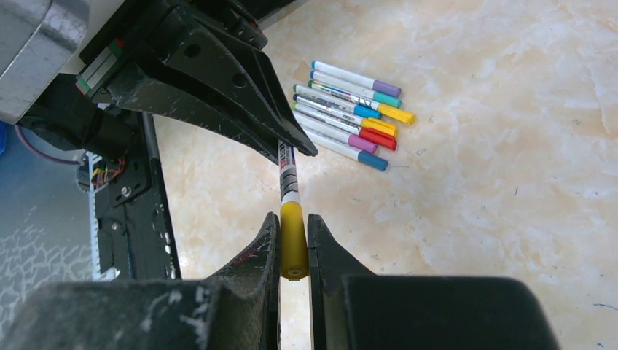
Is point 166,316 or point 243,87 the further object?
point 243,87

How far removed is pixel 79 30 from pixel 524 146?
331mm

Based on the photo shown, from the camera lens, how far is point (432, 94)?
338mm

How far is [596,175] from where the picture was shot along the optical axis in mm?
260

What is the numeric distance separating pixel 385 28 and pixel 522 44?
0.495 feet

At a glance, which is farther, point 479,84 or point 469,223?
point 479,84

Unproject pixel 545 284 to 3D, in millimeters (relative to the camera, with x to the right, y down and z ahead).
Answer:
(189, 85, 249)

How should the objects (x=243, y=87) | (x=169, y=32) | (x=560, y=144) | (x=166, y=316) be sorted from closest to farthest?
(x=166, y=316) → (x=169, y=32) → (x=243, y=87) → (x=560, y=144)

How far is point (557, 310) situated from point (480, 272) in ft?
0.19

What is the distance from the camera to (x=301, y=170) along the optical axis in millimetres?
366

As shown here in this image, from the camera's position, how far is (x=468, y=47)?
340 mm

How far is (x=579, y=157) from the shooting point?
269 millimetres

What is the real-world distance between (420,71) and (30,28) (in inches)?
13.58

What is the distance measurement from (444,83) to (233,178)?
0.880 ft

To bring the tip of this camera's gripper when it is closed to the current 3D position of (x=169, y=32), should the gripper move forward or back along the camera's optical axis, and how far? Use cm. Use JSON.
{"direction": "back", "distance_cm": 2.2}

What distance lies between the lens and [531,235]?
0.861 ft

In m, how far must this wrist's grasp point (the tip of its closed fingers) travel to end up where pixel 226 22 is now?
0.12

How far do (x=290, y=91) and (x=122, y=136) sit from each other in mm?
262

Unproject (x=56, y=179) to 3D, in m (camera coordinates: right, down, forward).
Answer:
(-0.428, 0.004, 0.528)

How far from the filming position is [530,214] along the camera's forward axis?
0.880 feet

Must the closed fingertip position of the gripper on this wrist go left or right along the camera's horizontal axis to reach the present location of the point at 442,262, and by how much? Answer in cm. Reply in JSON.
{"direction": "right", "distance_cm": 12.3}

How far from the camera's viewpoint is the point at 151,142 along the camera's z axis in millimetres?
475

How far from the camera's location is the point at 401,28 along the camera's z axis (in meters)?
0.38

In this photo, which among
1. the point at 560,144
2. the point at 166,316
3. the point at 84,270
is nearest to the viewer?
the point at 166,316

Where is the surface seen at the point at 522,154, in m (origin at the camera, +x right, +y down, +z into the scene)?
(0.195, -0.021, 0.286)

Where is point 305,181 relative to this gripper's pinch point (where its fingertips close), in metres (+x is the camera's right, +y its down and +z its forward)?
(0.000, -0.015, 0.210)

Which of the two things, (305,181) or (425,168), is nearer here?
(425,168)
